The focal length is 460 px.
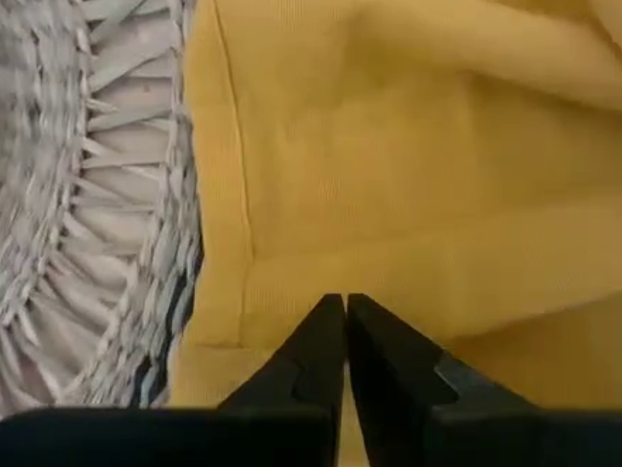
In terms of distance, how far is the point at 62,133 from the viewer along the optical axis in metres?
0.159

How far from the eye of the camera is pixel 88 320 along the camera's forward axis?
0.512ft

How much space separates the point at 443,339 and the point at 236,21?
10.1cm

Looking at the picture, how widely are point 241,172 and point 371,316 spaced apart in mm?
62

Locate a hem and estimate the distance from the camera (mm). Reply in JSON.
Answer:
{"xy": [223, 263], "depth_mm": 131}

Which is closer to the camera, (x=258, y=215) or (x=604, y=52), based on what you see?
(x=604, y=52)

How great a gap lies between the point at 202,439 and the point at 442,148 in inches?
3.94

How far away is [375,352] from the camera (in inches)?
3.08

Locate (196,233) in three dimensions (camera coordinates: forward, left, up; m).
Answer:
(0.142, 0.036, 0.000)

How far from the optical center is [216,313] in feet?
0.431

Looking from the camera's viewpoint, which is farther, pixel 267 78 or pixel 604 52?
pixel 267 78

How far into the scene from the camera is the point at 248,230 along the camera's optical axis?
0.425 feet

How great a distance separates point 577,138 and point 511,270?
0.034m

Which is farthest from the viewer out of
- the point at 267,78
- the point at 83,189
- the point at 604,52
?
the point at 83,189

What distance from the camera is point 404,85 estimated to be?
0.389 ft

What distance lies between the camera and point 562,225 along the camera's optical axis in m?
0.105

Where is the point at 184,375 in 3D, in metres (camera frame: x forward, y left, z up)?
(0.138, 0.039, -0.043)

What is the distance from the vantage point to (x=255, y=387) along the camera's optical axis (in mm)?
62
